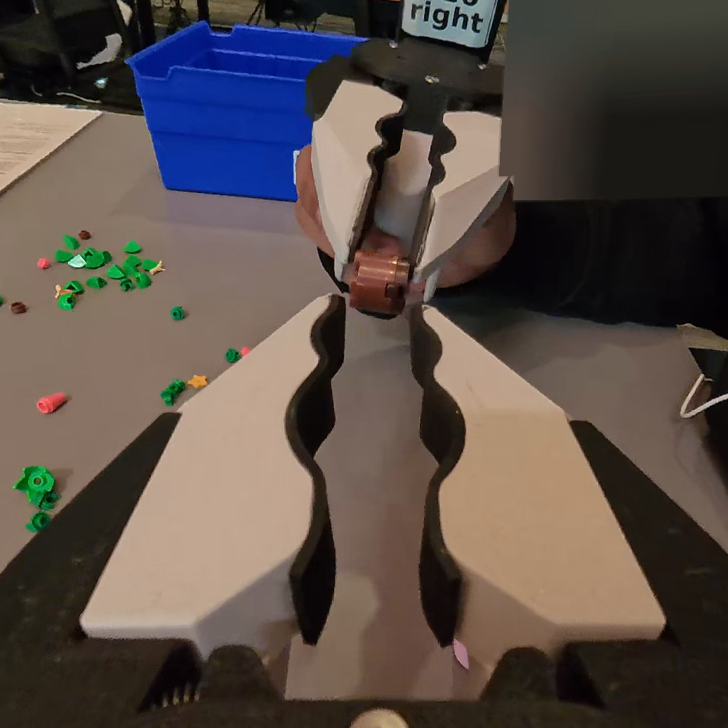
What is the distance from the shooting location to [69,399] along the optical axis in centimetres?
29.4

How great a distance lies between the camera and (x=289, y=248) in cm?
43.5

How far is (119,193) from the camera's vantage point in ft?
1.606

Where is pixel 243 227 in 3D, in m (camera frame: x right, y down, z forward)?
(-0.096, -0.111, 0.457)

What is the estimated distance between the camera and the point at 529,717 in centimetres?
5.2

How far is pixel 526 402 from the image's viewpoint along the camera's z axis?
3.83 inches

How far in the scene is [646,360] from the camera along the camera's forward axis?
354 mm

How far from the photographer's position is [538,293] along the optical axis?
0.380 meters

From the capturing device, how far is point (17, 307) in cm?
34.5

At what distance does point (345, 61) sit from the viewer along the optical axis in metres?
0.237

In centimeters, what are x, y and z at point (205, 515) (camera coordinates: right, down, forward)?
(-2.1, 2.0, 7.8)
